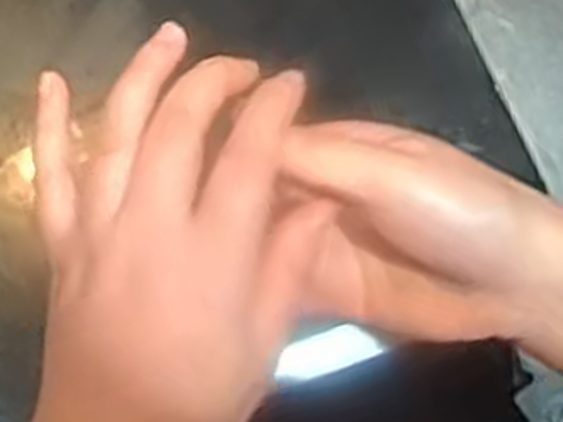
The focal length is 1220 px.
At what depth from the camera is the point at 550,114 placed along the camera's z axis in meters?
0.696

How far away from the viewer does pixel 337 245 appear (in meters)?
0.458

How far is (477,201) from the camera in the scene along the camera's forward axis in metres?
0.419

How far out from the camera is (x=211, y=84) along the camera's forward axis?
0.412 meters

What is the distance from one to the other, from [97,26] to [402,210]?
0.280m

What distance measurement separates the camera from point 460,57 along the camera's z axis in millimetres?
677

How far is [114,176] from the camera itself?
40.2cm

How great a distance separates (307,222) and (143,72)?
75mm

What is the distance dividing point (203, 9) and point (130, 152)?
25.8cm

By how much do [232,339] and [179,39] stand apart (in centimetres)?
10.3

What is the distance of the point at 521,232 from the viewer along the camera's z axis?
1.385 feet

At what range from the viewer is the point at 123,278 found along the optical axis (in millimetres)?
396

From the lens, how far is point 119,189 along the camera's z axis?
401 mm

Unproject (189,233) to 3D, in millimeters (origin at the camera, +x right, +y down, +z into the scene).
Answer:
(-30, 7, 395)

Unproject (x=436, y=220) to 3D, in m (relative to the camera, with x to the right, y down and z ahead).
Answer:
(0.051, 0.003, 0.416)

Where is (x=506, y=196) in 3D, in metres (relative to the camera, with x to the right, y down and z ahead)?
(0.075, -0.005, 0.423)
